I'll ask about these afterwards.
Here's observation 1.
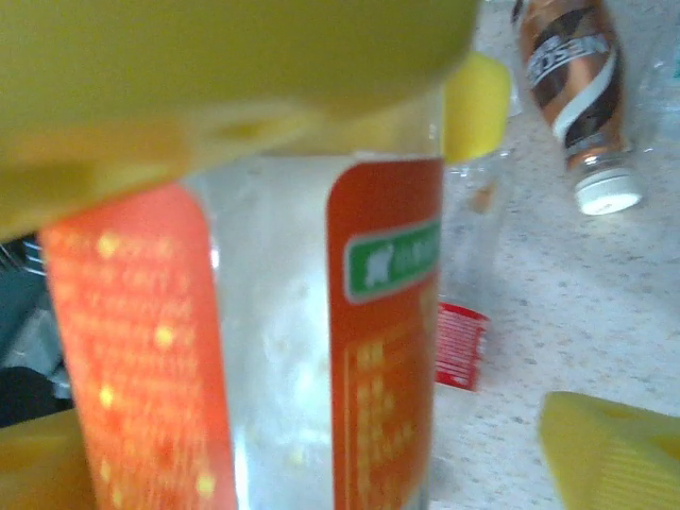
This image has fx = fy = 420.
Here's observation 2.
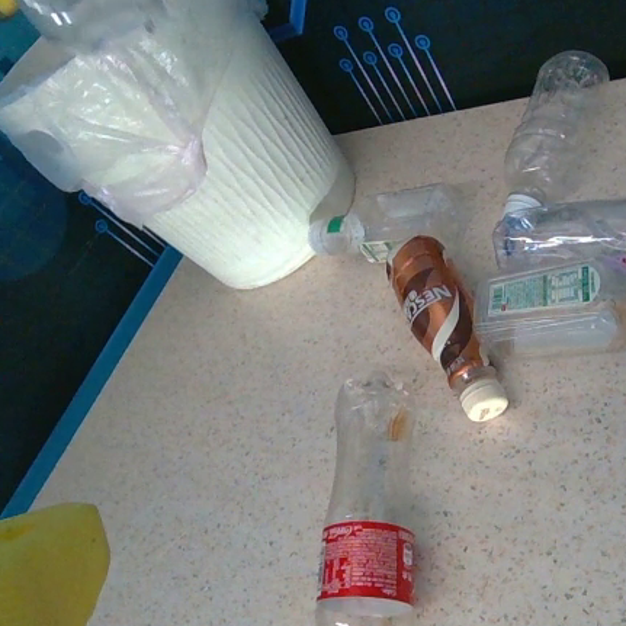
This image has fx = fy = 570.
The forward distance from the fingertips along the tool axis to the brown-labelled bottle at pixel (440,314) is 32.6 cm.
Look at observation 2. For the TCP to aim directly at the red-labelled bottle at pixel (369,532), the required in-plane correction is 0.7 cm to the left and 20.7 cm down.
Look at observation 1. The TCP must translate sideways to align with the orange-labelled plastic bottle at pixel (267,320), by 0.9 cm to the left.
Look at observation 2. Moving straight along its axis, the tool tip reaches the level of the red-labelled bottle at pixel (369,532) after 19.4 cm.
